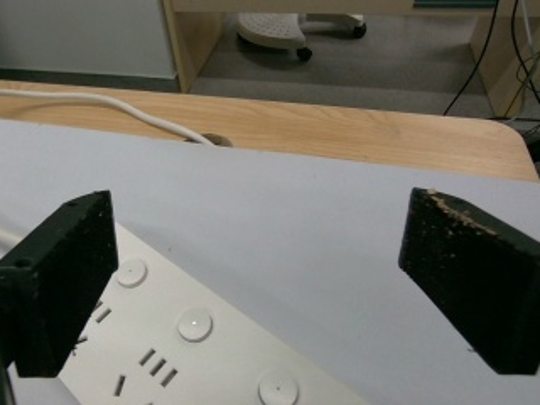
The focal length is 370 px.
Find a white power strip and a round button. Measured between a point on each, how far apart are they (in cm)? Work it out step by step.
White power strip: at (169, 350), depth ≈ 14.9 cm
Round button: at (194, 321), depth ≈ 15.5 cm
Difference across the image ≈ 1.4 cm
Depth difference = 15.5 - 14.9 = 0.6 cm
Total distance = sqrt(difference across the image^2 + depth difference^2) = sqrt(1.4^2 + 0.6^2) = 1.5 cm
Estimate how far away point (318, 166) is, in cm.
26.5
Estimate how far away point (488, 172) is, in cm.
27.6
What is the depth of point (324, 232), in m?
0.224
